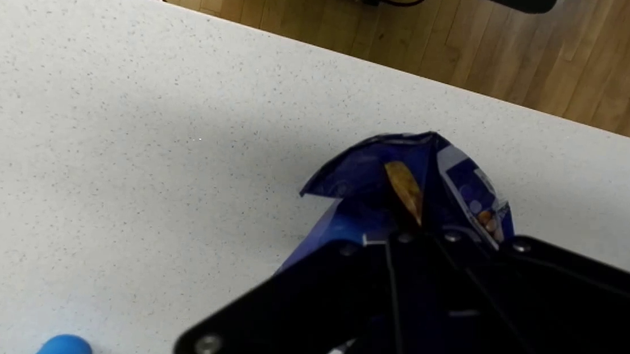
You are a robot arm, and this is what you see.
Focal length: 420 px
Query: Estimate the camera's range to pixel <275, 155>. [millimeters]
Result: approx. 492 mm
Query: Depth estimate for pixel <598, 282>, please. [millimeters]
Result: approx. 101 mm
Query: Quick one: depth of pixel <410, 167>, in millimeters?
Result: approx. 161 mm
